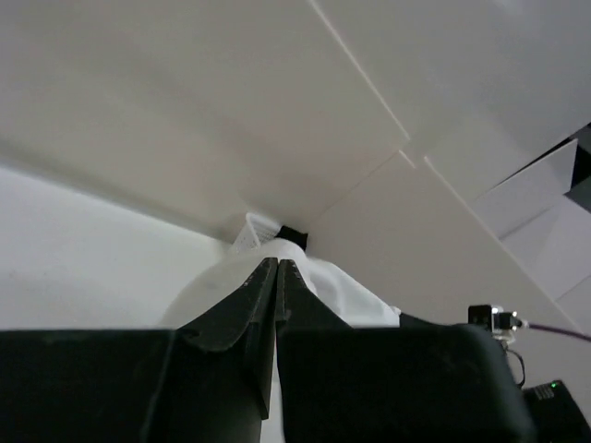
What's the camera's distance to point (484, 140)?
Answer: 116 cm
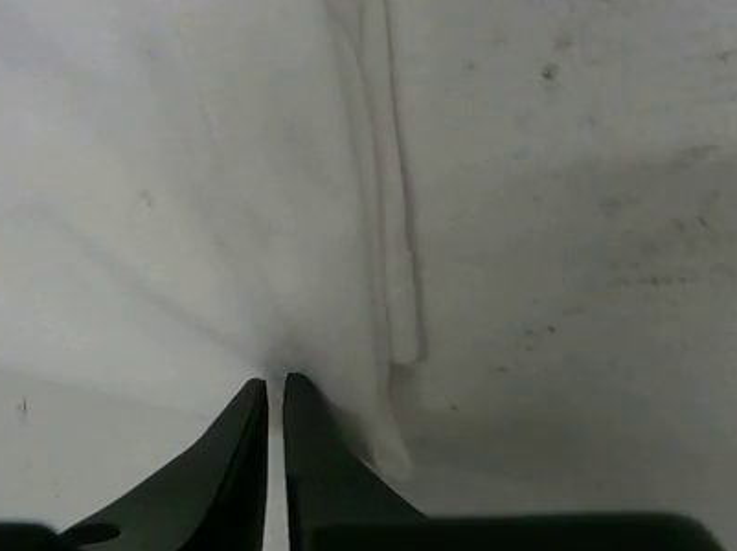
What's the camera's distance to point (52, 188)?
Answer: 18 cm
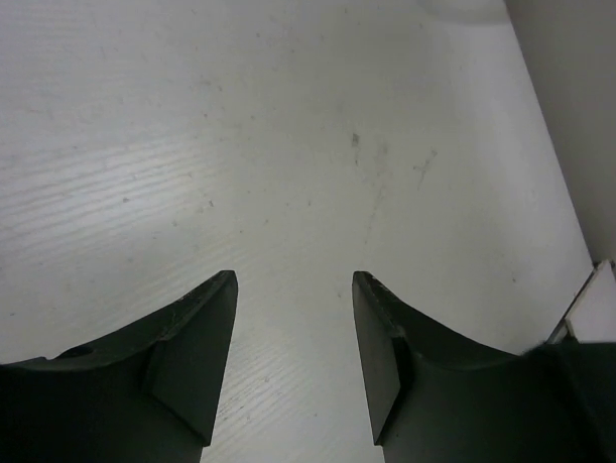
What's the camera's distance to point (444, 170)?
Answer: 36 cm
